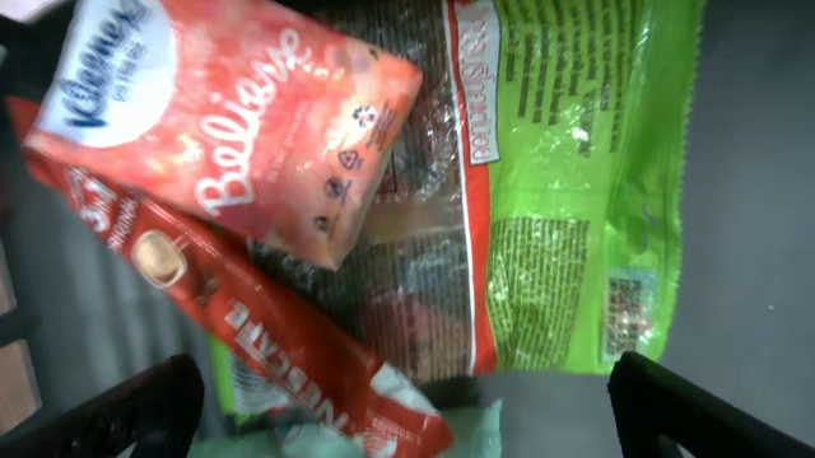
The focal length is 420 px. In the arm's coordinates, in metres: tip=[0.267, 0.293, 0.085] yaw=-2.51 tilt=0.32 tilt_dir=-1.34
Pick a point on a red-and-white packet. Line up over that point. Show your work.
Red-and-white packet: at (361, 396)
Going straight down, the gripper lands at: (390, 317)
Gap right in the picture ≈ -0.009 m
Gap up in the picture ≈ -0.018 m
Picture right, in the arm's axes = (cos(yaw), sin(yaw)) = (cos(-2.51), sin(-2.51)) = (-0.807, -0.590)
Picture up, in the arm's axes = (-sin(yaw), cos(yaw)) = (0.590, -0.807)
Move = gap right × picture right + gap up × picture up = -0.009 × (-0.807, -0.590) + (-0.018) × (0.590, -0.807) = (-0.003, 0.020) m
Target = tip + move = (0.267, 0.293) + (-0.003, 0.020) = (0.264, 0.313) m
Length of the move = √((-0.003)² + 0.020²) = 0.02022 m
Lined up before moving (within 0.02 m)? 0.02022 ≥ 0.02, so no
